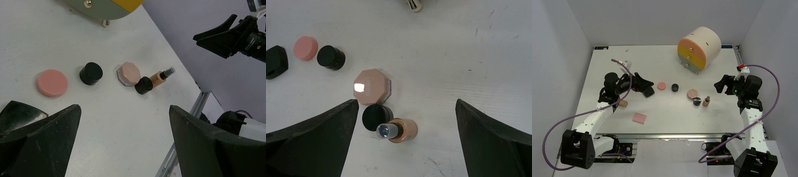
camera to the tan tube at (398, 130) distance pls

25.4 cm

Test item: indicate whether the tan tube at (398, 130) is located left or right of the gripper.

Left

